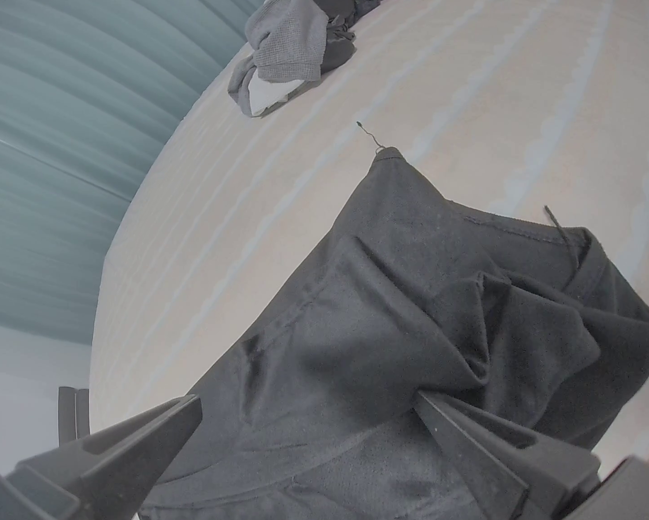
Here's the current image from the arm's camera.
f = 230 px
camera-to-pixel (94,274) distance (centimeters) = 121.5
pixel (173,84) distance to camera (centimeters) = 93.0
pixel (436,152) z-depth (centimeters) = 15.8
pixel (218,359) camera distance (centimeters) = 19.5
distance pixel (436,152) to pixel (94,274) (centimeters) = 204.1
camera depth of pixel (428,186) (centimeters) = 13.9
